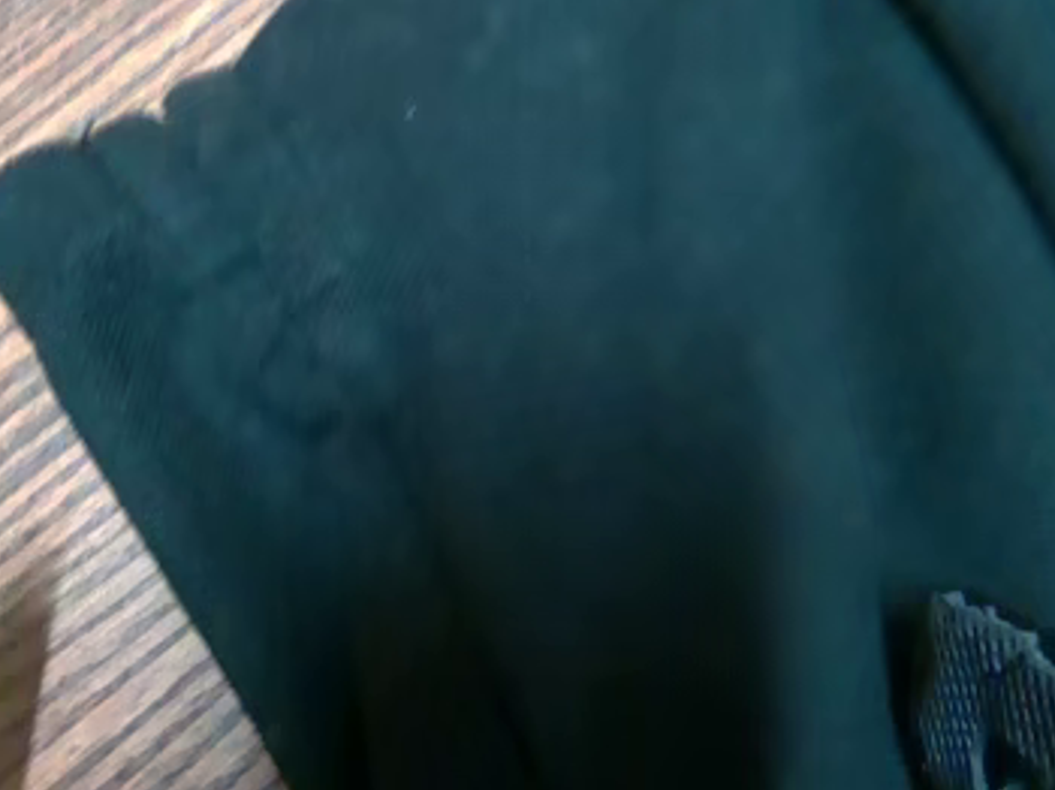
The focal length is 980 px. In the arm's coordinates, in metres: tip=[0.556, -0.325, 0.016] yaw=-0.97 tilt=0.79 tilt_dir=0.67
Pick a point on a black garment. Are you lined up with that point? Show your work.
Black garment: at (736, 272)
Spot straight below the gripper: (456, 625)
Gap right in the picture ≈ 0.034 m
Gap up in the picture ≈ 0.041 m
Picture right, in the arm's axes = (cos(yaw), sin(yaw)) = (cos(-0.97), sin(-0.97)) = (0.565, -0.825)
Picture up, in the arm's axes = (-sin(yaw), cos(yaw)) = (0.825, 0.565)
Move = gap right * picture right + gap up * picture up = 0.034 * (0.565, -0.825) + 0.041 * (0.825, 0.565) = (0.053, -0.005) m
New position = tip + move = (0.556, -0.325) + (0.053, -0.005) = (0.609, -0.330) m
Distance to move = sqrt(0.053^2 + (-0.005)^2) = 0.053 m
Lined up (within 0.02 m)? 0.053 >= 0.02, so no
